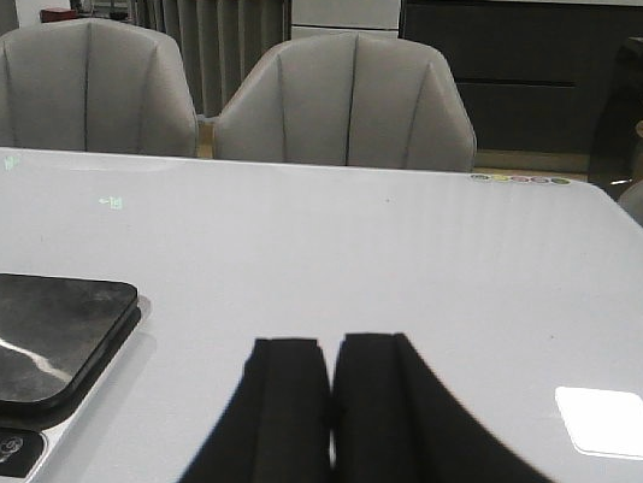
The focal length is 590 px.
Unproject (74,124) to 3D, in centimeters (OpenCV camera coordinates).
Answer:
(-49.9, -23.6, 119.2)

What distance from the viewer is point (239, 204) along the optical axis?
2.409ft

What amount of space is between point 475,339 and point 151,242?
34.4cm

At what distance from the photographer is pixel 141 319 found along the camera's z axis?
0.46 m

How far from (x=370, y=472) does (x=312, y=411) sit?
0.01m

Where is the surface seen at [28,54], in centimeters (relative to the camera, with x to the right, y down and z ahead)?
(-57.1, -36.4, 114.7)

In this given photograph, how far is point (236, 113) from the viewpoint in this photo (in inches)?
43.01

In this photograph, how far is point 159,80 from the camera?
3.669 feet

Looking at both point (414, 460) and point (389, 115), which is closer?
point (414, 460)

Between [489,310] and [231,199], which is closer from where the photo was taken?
[489,310]

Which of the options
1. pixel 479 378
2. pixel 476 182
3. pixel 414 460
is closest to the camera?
pixel 414 460

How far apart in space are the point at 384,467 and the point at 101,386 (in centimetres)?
36.7

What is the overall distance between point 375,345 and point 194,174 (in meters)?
0.75

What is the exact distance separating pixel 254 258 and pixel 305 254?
52 millimetres

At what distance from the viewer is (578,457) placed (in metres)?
0.37

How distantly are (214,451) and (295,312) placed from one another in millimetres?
425

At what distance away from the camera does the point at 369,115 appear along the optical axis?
45.10 inches

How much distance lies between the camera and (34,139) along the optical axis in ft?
3.85

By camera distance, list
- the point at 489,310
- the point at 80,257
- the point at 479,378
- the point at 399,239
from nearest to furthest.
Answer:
the point at 479,378, the point at 489,310, the point at 80,257, the point at 399,239

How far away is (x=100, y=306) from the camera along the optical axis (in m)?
0.43

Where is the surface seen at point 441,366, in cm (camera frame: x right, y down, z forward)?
(8.9, 9.3, 44.9)

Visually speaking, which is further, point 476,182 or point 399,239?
point 476,182

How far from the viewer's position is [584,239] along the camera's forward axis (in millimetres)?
668
